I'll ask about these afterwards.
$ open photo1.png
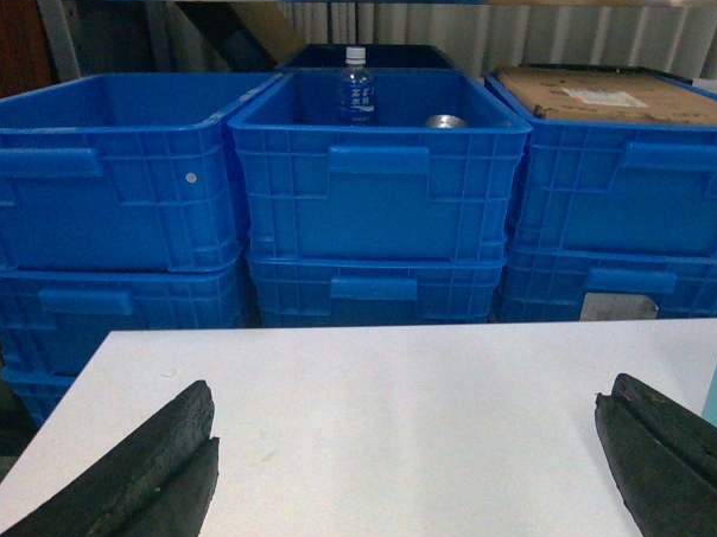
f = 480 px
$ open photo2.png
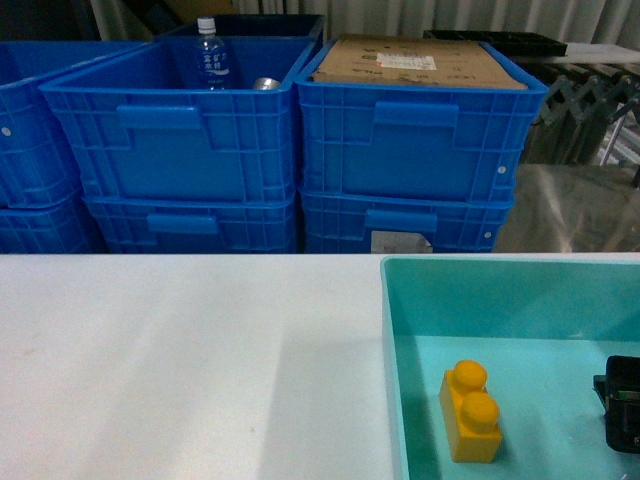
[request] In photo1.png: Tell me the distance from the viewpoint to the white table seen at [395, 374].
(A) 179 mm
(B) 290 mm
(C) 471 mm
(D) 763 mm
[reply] C
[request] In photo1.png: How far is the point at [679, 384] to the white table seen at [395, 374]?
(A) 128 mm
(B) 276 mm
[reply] B
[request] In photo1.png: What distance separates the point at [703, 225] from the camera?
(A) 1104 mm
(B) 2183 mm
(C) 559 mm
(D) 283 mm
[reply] C
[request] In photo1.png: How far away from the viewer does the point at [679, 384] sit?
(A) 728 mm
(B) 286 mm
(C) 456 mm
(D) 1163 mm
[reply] C
